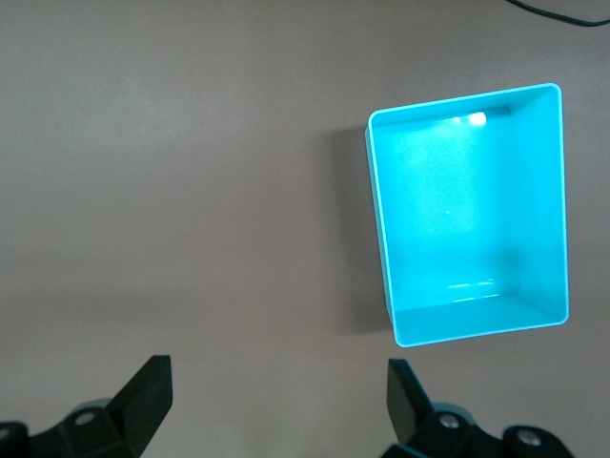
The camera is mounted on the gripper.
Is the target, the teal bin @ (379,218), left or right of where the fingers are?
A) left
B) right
B
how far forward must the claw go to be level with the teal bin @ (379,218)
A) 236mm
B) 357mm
B
